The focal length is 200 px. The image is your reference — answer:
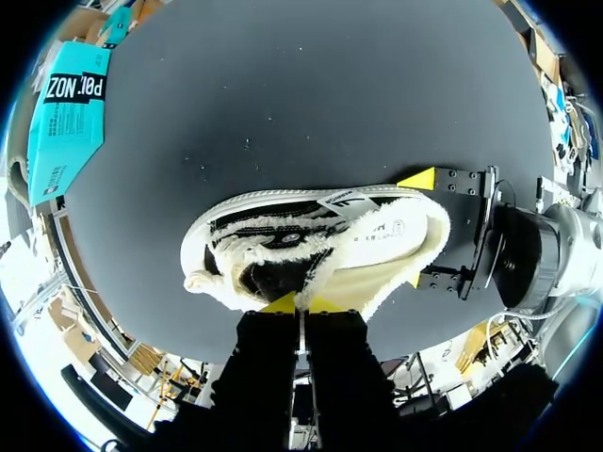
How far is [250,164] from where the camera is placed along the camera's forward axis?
0.605 feet

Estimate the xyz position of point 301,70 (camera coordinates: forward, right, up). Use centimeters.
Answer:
(15.1, -0.2, 14.5)

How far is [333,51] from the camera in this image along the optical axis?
0.141 meters

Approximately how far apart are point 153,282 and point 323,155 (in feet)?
1.064

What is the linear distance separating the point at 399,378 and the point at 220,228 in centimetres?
243.8

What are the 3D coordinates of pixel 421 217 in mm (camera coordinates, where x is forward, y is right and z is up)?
(162, 110, 3)

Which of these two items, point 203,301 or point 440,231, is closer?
point 440,231

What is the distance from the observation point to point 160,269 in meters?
0.240

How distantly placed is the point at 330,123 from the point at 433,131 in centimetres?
11.0

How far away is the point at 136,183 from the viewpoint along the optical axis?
0.658 feet

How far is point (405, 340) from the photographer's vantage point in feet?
0.813

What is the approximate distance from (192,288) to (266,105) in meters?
0.179

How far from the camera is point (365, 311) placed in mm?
131

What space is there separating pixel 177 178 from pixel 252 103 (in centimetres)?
12.0

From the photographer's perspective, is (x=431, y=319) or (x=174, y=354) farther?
(x=174, y=354)

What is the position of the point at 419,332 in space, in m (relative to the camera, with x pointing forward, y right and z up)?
(0.242, 0.186, -0.179)

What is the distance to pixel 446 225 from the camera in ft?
0.476

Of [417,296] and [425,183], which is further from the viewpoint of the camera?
[417,296]

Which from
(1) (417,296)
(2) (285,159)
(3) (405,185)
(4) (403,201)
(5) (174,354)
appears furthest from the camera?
(5) (174,354)

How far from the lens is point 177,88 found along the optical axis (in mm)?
160

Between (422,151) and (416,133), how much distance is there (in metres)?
0.019

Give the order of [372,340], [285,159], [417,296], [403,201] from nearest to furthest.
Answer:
[403,201] < [285,159] < [417,296] < [372,340]

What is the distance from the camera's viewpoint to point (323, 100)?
0.160 m
